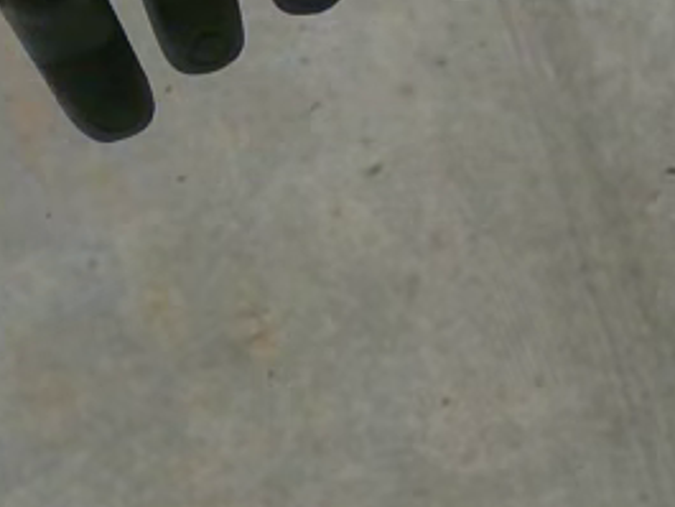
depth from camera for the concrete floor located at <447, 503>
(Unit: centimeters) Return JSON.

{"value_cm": 69.9}

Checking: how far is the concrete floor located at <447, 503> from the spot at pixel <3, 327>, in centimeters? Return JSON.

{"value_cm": 32.5}

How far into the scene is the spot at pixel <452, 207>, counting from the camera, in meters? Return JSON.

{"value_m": 0.720}

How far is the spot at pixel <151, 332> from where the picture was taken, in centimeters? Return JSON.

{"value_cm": 71.2}

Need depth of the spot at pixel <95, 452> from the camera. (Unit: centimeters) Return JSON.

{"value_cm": 70.4}

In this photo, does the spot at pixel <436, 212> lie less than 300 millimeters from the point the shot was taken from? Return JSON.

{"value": false}

